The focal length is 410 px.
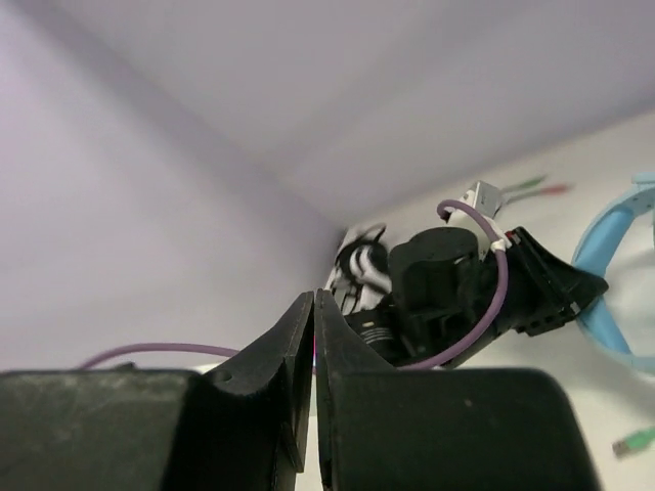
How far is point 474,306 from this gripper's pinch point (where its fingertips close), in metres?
0.204

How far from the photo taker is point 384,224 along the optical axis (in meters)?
0.910

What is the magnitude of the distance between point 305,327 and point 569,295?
338 mm

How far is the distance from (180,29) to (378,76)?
0.381 metres

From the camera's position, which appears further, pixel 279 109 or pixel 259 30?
pixel 279 109

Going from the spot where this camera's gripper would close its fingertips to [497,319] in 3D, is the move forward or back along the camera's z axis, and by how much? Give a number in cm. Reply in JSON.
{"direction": "forward", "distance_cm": 19.2}

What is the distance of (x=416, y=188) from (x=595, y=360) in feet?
1.674

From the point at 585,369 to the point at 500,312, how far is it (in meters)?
0.152

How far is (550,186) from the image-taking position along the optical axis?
1.930ft

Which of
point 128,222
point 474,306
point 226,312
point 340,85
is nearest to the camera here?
point 474,306

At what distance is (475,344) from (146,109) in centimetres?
83.2

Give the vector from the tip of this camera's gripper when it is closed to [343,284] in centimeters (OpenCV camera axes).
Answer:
(3.2, 5.2, 64.6)

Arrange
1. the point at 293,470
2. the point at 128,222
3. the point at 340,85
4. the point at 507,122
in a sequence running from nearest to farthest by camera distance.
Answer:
1. the point at 293,470
2. the point at 507,122
3. the point at 340,85
4. the point at 128,222

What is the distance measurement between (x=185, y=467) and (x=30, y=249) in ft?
2.744

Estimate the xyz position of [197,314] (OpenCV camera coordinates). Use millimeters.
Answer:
(-275, 137, 837)

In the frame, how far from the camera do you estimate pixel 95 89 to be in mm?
813

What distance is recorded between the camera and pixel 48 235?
0.714m

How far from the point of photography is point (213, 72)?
795 millimetres

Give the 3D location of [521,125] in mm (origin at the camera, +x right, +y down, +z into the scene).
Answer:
(305, -195, 637)

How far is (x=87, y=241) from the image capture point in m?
0.748

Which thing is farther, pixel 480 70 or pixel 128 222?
pixel 128 222

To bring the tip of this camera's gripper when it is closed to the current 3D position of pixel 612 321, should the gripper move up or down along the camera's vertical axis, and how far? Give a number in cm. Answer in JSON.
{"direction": "down", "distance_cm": 4.8}

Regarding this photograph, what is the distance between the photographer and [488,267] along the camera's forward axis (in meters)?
0.326

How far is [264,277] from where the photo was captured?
941mm

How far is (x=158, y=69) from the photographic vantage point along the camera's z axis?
0.845m

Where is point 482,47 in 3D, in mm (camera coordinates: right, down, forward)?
(215, -282, 562)

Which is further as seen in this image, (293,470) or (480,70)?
(480,70)
